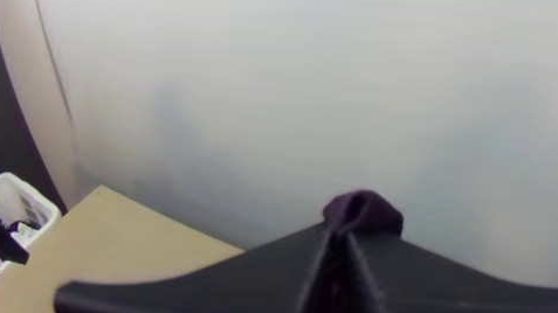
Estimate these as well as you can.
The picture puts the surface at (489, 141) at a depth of 18.7 in.
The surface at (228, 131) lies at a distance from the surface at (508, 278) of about 22.0 in.
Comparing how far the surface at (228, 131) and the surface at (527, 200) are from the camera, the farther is the surface at (228, 131).
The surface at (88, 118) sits 41.4 in from the camera.
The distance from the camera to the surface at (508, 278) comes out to 22.6 in.
